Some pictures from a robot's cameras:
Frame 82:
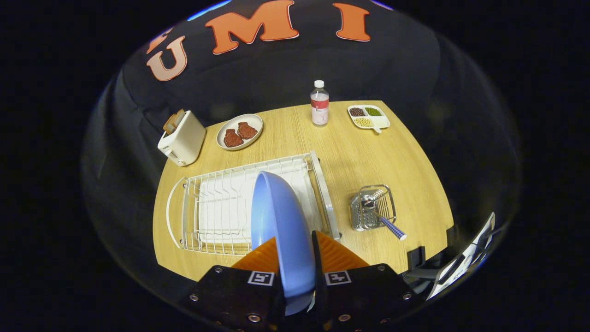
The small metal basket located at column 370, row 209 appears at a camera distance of 11.8 in.
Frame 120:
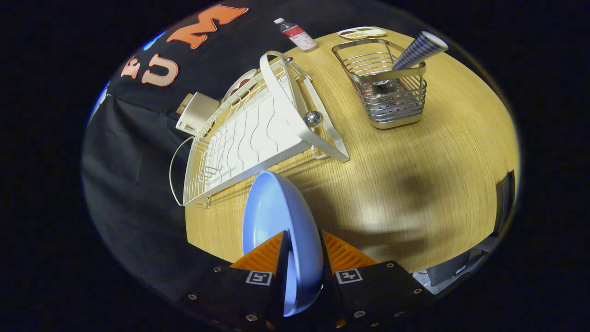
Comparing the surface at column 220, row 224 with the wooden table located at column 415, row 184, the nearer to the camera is the wooden table located at column 415, row 184.
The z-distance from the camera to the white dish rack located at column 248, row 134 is 12.7 in.
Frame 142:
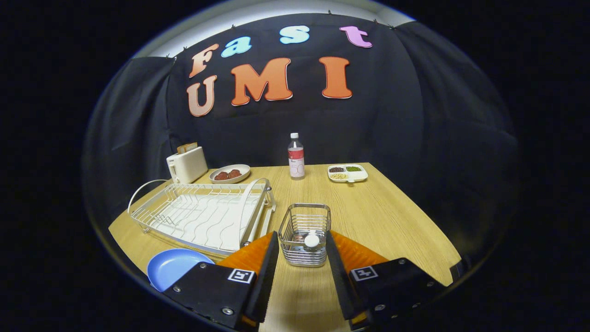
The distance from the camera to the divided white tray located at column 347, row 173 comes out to 21.6 in.
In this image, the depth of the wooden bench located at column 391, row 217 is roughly 11.9 in.
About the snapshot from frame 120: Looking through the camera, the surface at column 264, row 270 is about 3.0 in away.
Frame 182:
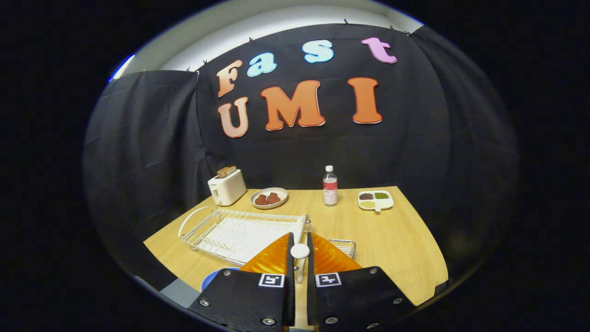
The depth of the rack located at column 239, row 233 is 18.7 in.
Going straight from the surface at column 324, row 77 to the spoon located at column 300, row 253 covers 32.9 in.
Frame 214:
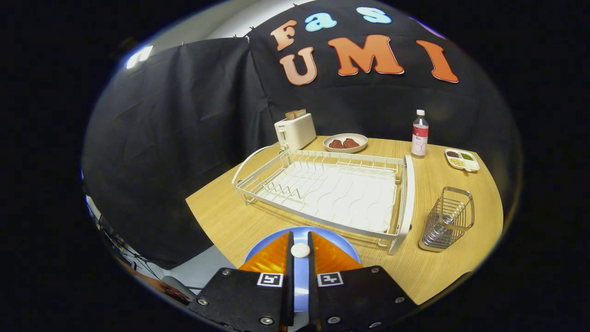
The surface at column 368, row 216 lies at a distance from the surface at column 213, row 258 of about 58.4 in.
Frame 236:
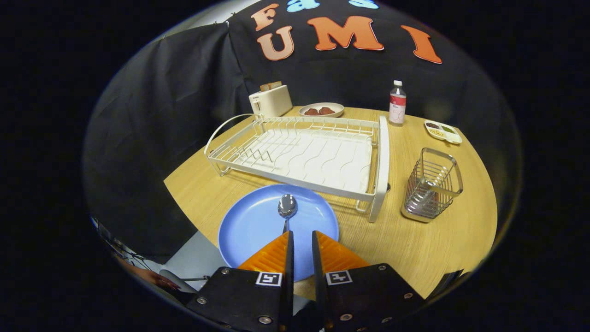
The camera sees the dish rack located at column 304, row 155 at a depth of 14.9 in.
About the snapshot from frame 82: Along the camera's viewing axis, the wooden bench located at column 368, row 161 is 16.5 in out.
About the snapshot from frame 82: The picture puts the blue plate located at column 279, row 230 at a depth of 3.7 in.
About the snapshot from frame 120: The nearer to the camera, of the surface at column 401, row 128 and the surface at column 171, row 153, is the surface at column 401, row 128.
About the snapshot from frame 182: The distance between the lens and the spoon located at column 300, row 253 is 3.9 in.
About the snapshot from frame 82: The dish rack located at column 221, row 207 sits 15.0 in from the camera.
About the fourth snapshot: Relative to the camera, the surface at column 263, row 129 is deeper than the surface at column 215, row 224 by 12.9 in.
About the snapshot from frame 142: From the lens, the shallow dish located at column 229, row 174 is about 24.5 in away.
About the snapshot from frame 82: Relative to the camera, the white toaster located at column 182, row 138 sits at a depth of 16.1 in.
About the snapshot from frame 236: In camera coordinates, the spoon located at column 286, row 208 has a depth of 9.4 in.
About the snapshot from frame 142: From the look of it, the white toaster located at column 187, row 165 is 21.5 in from the camera.
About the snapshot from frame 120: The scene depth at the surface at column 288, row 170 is 9.0 in.
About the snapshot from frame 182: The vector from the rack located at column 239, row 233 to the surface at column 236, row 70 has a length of 45.4 in.
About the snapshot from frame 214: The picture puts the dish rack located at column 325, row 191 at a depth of 14.9 in.
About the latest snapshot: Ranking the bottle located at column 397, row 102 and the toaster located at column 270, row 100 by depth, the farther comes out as the toaster.
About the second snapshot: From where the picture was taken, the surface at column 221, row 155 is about 14.5 in away.
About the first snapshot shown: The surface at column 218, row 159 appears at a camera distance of 19.3 in.
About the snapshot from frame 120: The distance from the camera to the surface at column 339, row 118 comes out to 8.0 in.
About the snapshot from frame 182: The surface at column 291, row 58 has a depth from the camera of 25.0 in.
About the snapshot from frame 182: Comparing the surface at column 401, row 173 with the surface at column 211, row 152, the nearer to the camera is the surface at column 401, row 173.
